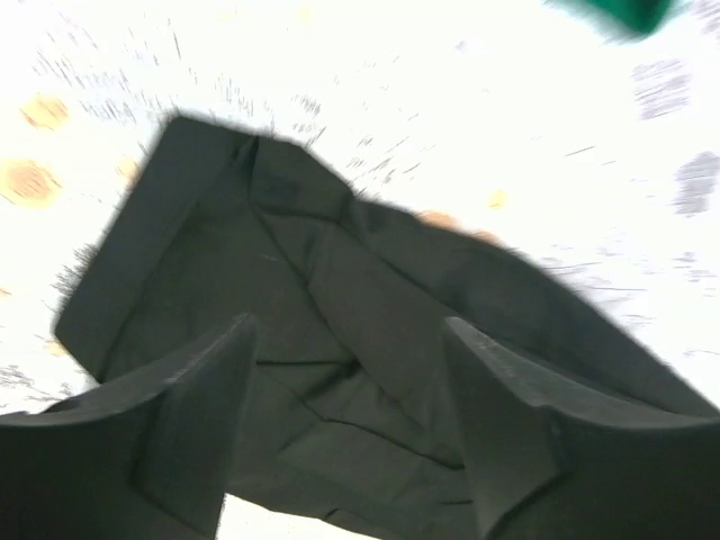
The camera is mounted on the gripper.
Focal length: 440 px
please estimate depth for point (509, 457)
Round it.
4 inches
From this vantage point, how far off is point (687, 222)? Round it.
14 inches
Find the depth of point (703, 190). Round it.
14 inches
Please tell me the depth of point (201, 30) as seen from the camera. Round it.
9 inches
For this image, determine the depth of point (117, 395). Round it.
3 inches
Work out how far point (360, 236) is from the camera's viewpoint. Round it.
11 inches
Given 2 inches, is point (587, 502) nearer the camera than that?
nope
